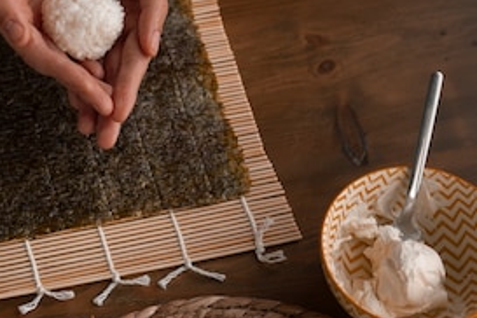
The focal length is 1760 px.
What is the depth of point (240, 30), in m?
1.285
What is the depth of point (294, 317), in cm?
113.5
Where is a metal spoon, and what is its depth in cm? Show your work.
Pixel: (420, 159)
Endpoints: (406, 238), (437, 70)
Size in pixels = sqrt((437 - 406)^2 + (238 - 70)^2) = 171 px
Physical size ≈ 11.1 cm
Distance = focal length * physical size / size in pixels = 1760 * 11.1 / 171 = 114.2 cm
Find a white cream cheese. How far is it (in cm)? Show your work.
Pixel: (395, 269)
Endpoints: (352, 215), (428, 310)
Size in pixels = sqrt((428 - 352)^2 + (310 - 215)^2) = 122 px
Physical size ≈ 7.6 cm
Distance = focal length * physical size / size in pixels = 1760 * 7.6 / 122 = 109.6 cm
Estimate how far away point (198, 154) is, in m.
1.217
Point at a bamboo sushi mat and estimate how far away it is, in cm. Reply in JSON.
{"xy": [116, 236], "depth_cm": 118.0}
